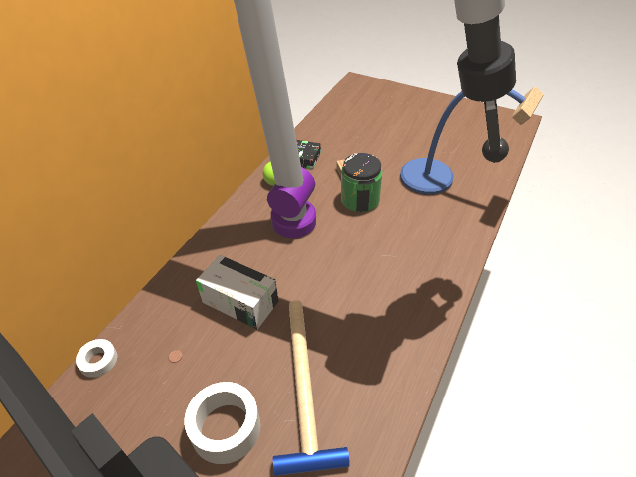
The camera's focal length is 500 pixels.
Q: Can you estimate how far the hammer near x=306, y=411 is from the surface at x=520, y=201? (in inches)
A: 67.9 in
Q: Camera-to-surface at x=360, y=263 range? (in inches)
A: 40.0 in
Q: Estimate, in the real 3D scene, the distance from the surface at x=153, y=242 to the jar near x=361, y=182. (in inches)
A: 29.9 in
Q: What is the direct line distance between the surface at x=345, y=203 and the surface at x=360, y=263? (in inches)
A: 6.6 in
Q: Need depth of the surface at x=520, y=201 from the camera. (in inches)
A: 86.1 in
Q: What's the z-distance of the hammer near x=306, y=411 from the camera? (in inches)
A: 30.7 in
